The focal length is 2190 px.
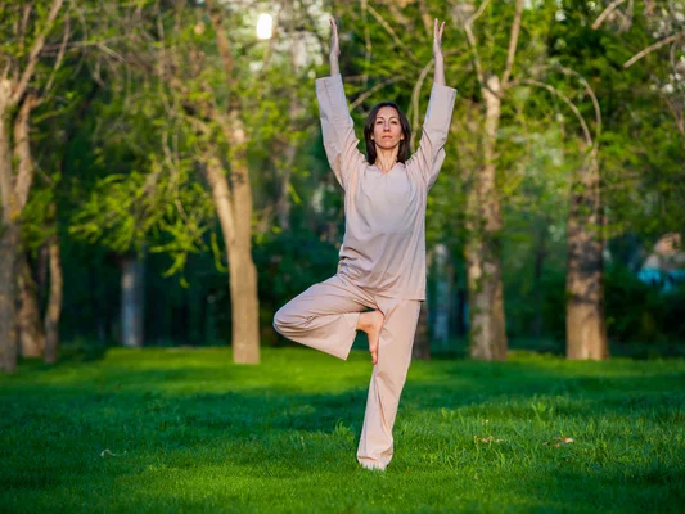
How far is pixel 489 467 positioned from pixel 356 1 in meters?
28.8

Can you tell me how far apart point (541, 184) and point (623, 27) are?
3580cm

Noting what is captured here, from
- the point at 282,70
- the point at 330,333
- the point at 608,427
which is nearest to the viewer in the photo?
the point at 330,333

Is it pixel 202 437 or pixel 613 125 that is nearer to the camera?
pixel 202 437

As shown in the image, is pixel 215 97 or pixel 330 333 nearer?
pixel 330 333

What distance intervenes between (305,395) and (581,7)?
716 inches

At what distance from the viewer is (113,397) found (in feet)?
89.0

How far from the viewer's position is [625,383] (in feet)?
91.3

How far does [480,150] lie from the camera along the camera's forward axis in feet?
131

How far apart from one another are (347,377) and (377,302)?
1962 centimetres

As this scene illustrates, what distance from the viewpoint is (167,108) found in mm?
39428

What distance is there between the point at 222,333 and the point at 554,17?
1297 inches

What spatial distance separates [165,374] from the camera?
123 ft

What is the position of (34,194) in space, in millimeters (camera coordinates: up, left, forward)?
(1214, 6006, 42707)

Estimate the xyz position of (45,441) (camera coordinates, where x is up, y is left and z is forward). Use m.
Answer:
(-1.52, 2.45, 18.06)

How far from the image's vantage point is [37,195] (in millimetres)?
39624

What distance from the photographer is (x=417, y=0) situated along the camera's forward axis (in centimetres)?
4374

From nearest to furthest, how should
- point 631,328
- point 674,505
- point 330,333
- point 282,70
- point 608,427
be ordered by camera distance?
point 674,505, point 330,333, point 608,427, point 282,70, point 631,328

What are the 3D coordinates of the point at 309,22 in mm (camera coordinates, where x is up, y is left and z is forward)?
(4650, 662, 43434)

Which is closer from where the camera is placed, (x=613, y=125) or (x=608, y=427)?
(x=608, y=427)

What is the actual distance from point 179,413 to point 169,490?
31.6 ft

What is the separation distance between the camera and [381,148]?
14.5 m

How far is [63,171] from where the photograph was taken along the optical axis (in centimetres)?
5014
